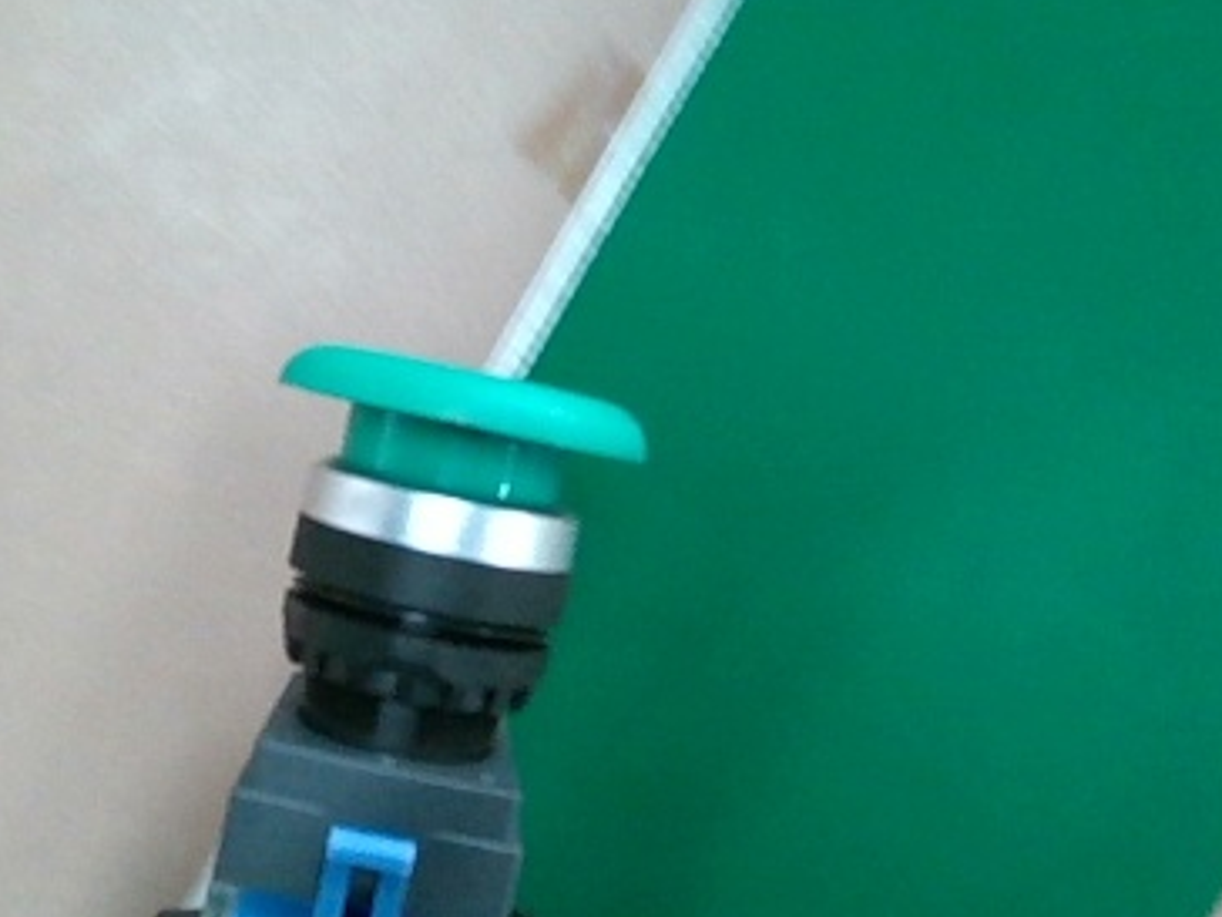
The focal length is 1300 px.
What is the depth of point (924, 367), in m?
0.203
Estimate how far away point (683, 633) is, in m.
0.206
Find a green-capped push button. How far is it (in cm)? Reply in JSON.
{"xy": [451, 431], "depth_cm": 12.7}
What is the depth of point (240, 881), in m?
0.122
